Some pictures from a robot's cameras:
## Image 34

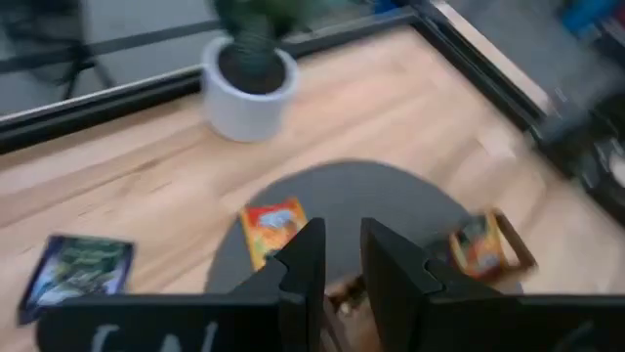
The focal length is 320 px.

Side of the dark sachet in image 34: left.
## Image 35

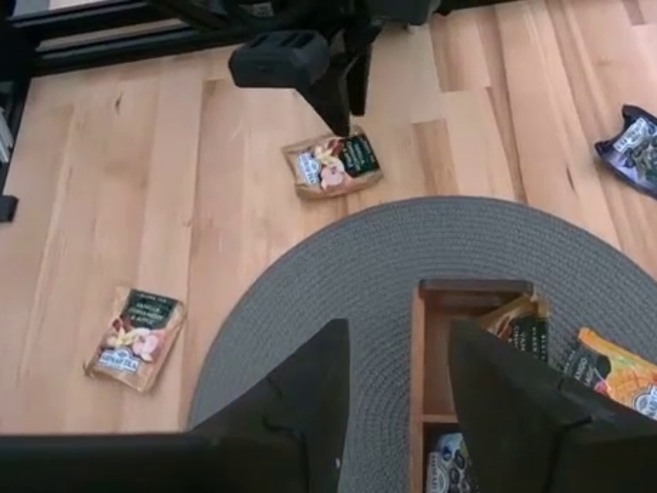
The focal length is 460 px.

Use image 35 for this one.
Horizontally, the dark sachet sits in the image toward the right.
